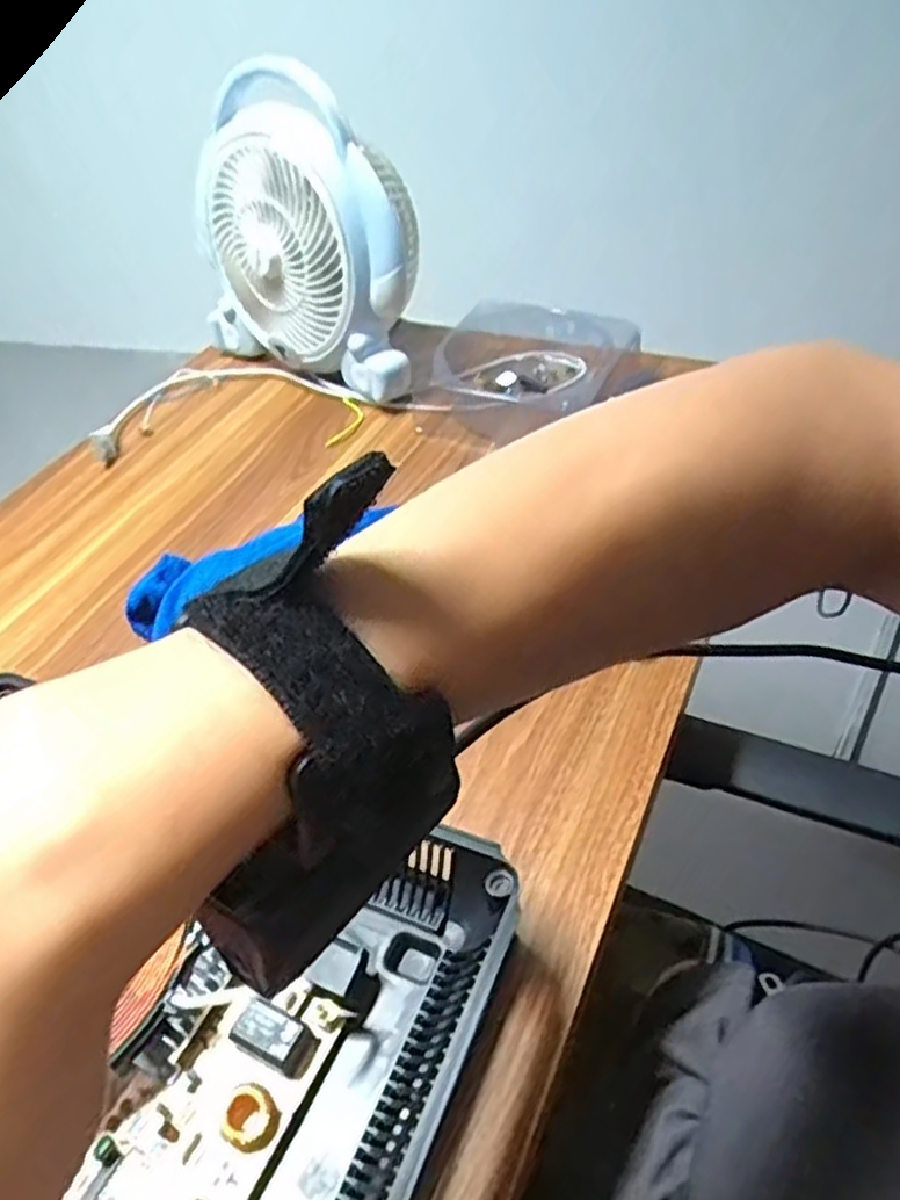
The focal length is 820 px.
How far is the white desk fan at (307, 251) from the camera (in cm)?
78.3
